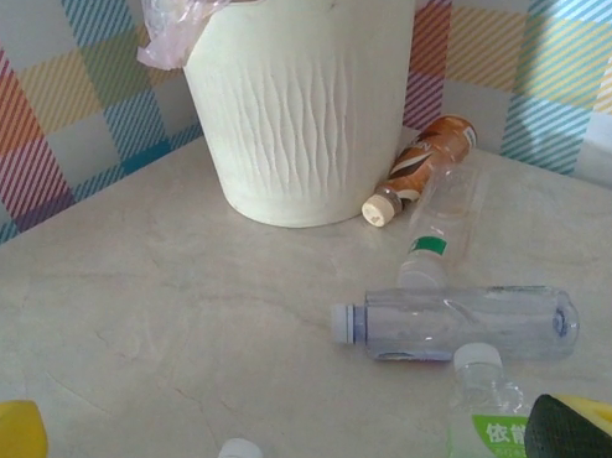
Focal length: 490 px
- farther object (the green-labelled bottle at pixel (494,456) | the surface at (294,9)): The surface at (294,9)
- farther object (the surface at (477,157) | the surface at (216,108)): The surface at (477,157)
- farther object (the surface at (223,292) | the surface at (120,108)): The surface at (120,108)
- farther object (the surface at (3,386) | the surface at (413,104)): The surface at (413,104)
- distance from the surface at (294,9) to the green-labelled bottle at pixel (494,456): 34.1 centimetres
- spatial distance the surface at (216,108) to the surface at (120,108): 29.4 centimetres
